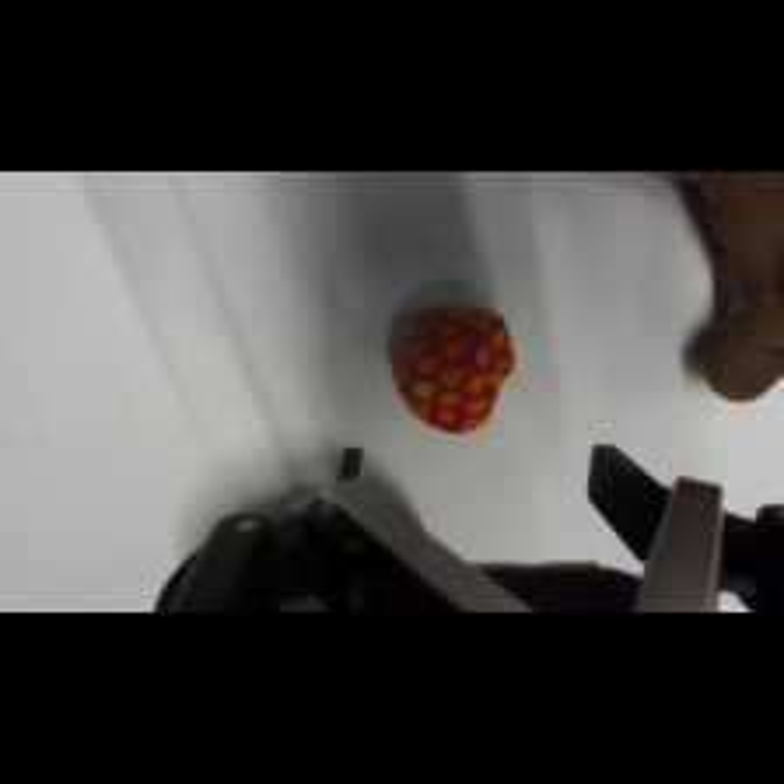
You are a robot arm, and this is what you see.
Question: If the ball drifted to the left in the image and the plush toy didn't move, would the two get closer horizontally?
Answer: No

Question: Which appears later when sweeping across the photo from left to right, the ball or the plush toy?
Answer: The plush toy

